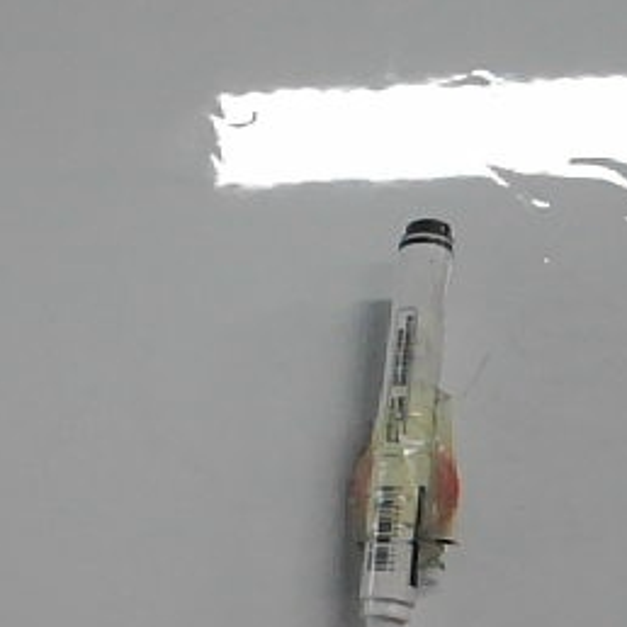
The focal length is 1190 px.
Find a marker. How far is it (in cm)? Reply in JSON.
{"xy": [414, 487], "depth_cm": 32.3}
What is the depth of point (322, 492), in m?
0.344
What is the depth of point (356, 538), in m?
0.333
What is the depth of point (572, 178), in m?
0.381
